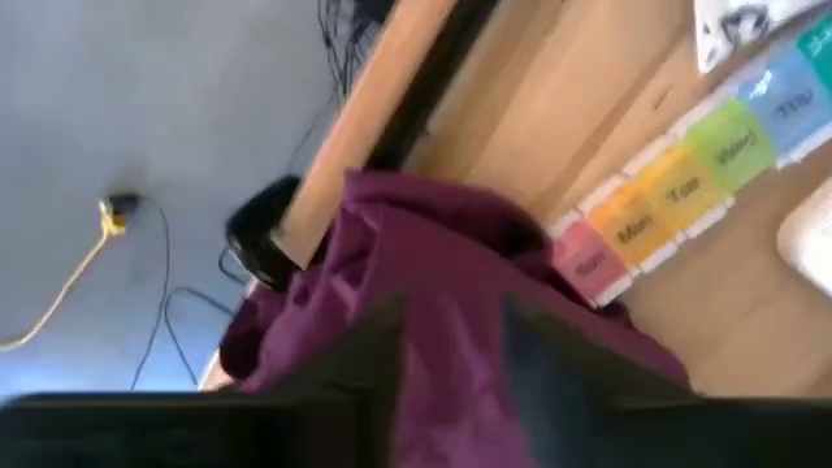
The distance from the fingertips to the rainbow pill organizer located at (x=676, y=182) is 18 cm.
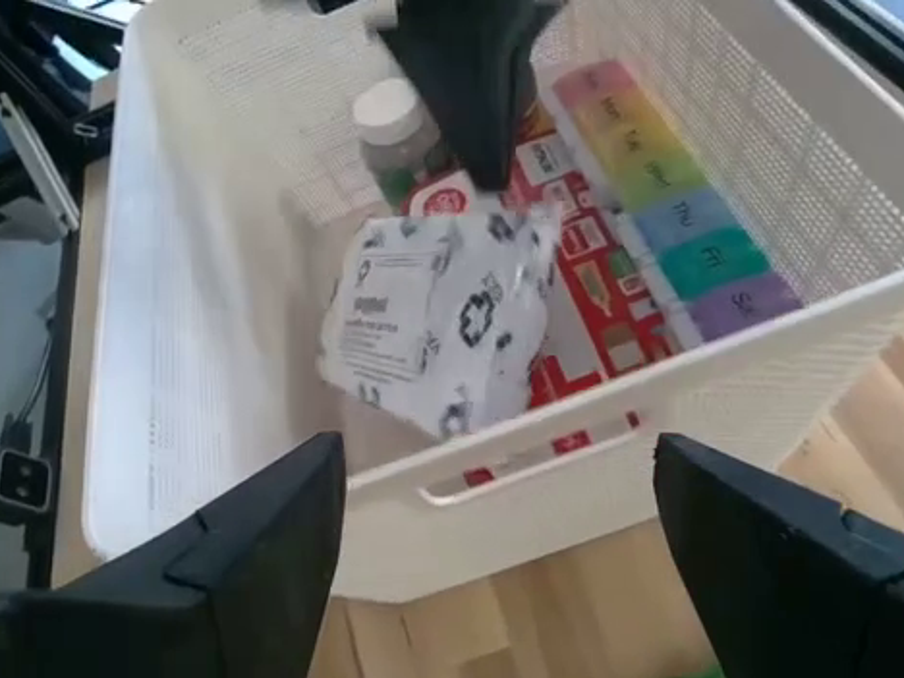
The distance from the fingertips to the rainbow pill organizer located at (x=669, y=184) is 28 cm.
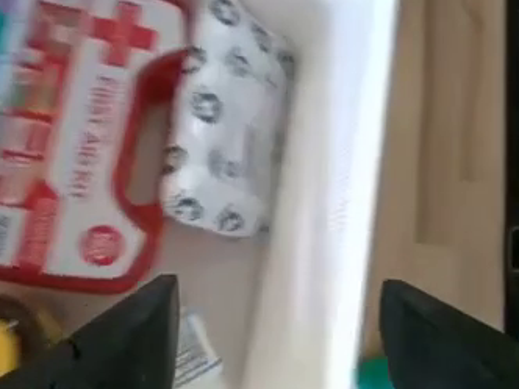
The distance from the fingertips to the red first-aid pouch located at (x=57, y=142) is 31 cm.
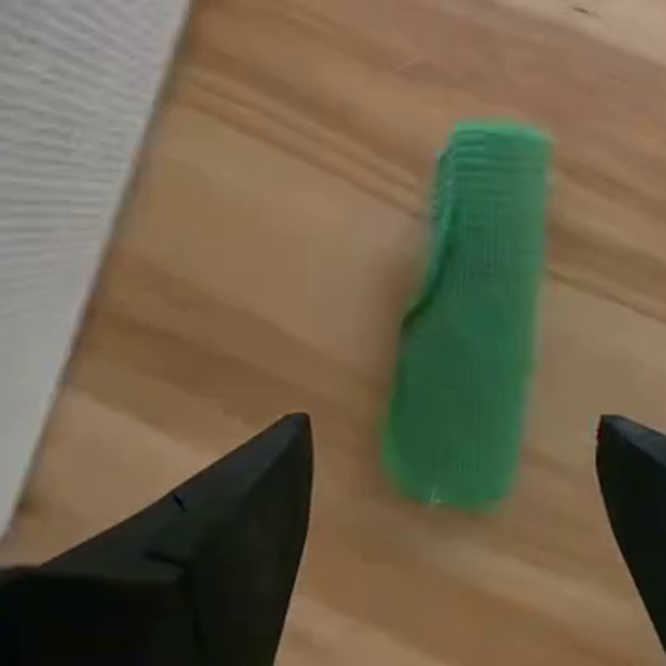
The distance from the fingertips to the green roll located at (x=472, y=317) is 5 cm.
